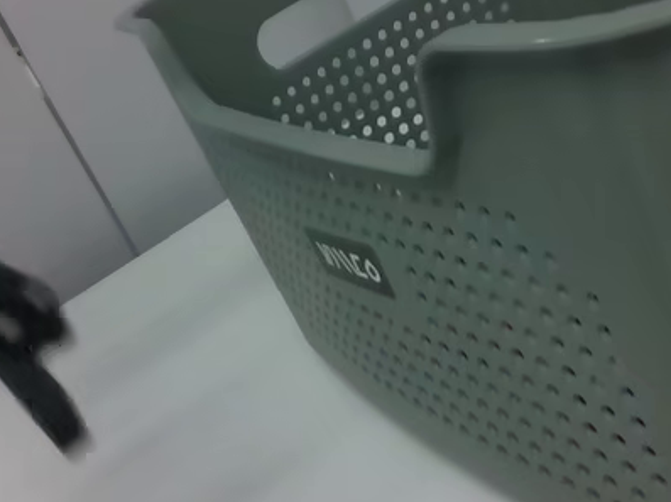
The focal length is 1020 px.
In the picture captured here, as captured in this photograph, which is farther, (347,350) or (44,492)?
(44,492)

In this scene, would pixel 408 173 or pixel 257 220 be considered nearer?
pixel 408 173

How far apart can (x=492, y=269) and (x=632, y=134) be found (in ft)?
0.265

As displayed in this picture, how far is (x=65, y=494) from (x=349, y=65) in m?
0.269

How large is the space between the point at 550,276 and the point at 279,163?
142 mm

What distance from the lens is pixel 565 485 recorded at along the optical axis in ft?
1.093

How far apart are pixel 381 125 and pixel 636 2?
5.86 inches

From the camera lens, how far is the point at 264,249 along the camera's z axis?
48.2 centimetres

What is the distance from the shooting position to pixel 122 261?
0.845 m

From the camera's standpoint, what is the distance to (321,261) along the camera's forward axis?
401 mm

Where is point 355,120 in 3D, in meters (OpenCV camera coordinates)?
(0.011, -0.070, 0.555)

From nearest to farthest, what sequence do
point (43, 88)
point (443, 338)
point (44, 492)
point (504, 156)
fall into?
point (504, 156), point (443, 338), point (44, 492), point (43, 88)

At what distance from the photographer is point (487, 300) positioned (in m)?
0.301

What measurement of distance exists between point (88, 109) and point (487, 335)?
0.563 meters

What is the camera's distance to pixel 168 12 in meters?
0.486

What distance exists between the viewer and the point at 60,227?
820 mm

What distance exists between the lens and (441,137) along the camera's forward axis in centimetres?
25.9

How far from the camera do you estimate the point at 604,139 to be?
0.723 feet

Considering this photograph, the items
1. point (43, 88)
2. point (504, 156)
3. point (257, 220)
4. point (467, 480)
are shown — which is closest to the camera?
point (504, 156)

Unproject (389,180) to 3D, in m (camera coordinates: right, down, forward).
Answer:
(0.016, -0.021, 0.297)

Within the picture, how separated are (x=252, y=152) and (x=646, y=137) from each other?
0.210 meters

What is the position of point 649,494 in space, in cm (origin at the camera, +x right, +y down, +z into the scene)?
(8.9, 6.9, 29.5)
